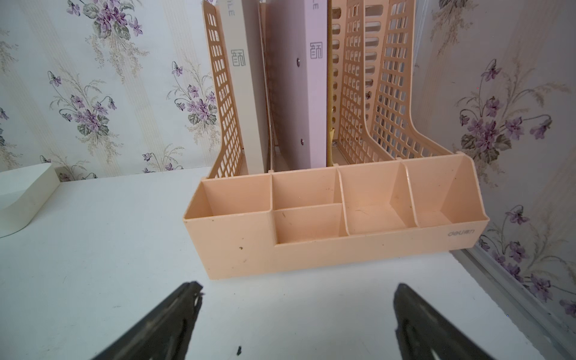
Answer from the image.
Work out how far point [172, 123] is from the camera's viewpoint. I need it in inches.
17.9 in
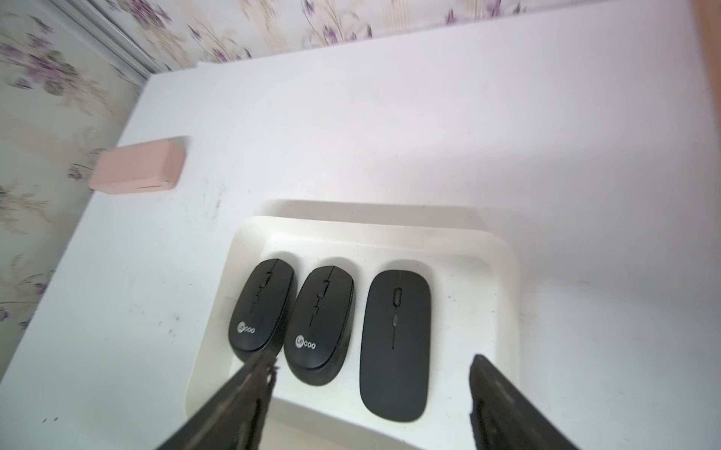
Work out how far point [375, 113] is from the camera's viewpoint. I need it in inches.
12.7 in
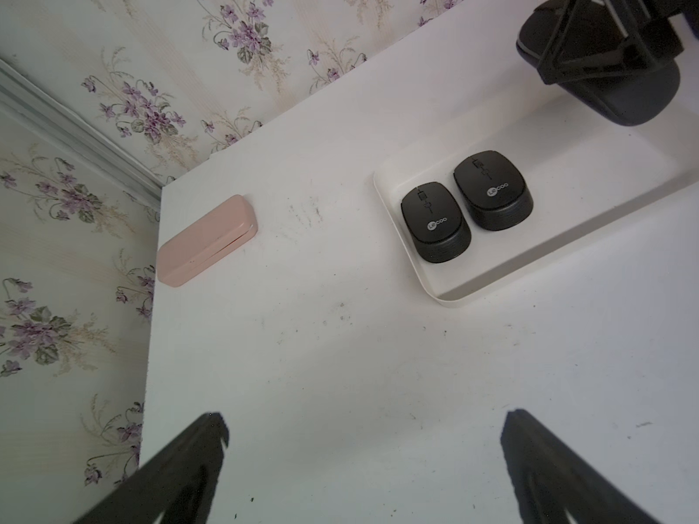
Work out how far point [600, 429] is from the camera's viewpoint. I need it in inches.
8.3 in
